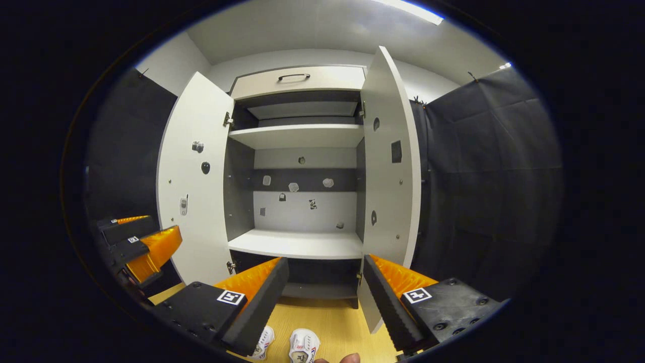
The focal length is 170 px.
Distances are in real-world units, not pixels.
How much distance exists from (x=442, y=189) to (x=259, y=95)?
3.970 feet

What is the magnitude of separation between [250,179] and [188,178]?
0.418 m

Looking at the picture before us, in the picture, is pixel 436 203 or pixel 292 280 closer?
pixel 292 280

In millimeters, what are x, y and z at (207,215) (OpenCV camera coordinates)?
(-340, 100, 376)

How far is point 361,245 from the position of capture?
54.2 centimetres

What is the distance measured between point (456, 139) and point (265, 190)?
1219mm

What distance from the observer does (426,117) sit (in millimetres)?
1036

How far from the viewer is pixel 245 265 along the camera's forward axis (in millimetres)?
559

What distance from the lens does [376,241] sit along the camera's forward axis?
340 mm

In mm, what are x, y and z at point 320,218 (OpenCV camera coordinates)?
(-13, 172, 737)

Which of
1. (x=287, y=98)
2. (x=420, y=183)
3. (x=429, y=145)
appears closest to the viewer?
(x=420, y=183)

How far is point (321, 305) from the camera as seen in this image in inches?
20.04

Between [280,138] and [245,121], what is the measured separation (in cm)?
20.1

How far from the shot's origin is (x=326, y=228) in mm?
733

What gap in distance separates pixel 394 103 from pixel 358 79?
36.2 centimetres

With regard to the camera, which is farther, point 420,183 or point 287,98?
point 287,98

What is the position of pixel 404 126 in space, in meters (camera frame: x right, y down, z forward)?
(0.128, -0.105, 0.213)

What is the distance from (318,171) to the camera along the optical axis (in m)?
0.744

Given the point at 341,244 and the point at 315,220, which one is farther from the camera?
the point at 315,220

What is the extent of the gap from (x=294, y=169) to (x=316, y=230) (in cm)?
34.5

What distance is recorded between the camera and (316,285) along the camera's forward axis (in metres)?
0.517

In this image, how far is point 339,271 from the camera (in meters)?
0.626

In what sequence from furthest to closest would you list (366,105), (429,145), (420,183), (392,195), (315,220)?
1. (429,145)
2. (315,220)
3. (366,105)
4. (392,195)
5. (420,183)
